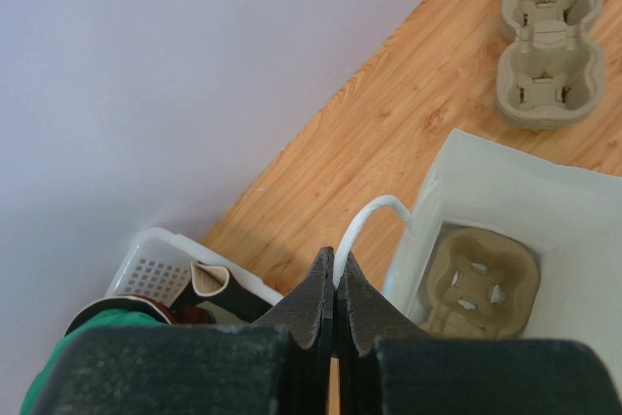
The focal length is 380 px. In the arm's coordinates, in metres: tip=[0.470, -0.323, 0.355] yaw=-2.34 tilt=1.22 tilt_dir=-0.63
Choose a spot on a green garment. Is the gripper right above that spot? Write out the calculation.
Green garment: at (119, 314)
Where the gripper would land: (436, 310)
Gap right in the image ≈ -0.327 m
Gap up in the image ≈ -0.012 m
Image right, in the arm's axes = (cos(yaw), sin(yaw)) = (cos(-2.34), sin(-2.34)) = (-0.696, -0.718)
Image up, in the arm's axes = (-sin(yaw), cos(yaw)) = (0.718, -0.696)
Move = gap right · image right + gap up · image up = -0.327 · (-0.696, -0.718) + (-0.012) · (0.718, -0.696) = (0.219, 0.243) m
Goal = tip + move = (0.470, -0.323) + (0.219, 0.243) = (0.689, -0.080) m
Length of the move = √(0.219² + 0.243²) = 0.327 m
Lined up (within 0.02 m)? 0.327 ≥ 0.02, so no
